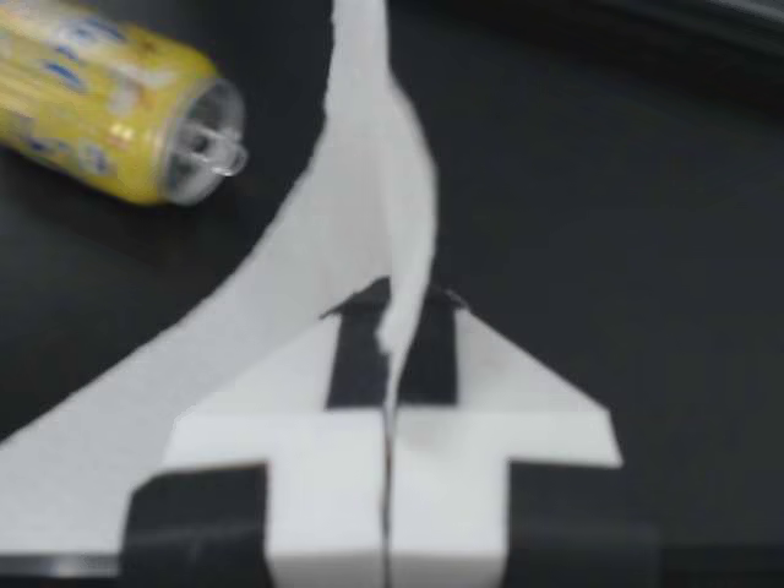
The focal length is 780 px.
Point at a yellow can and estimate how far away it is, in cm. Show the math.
Position in the image: (118, 98)
Opposite edges: (83, 183), (143, 29)
Size in the image = sqrt((143 - 83)^2 + (183 - 29)^2) = 165 px
Physical size ≈ 6.5 cm
Distance from the camera = focal length * physical size / size in the image = 780 * 6.5 / 165 = 30.7 cm
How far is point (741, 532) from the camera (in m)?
0.262
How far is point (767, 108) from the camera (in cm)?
35.5
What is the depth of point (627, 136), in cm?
35.1
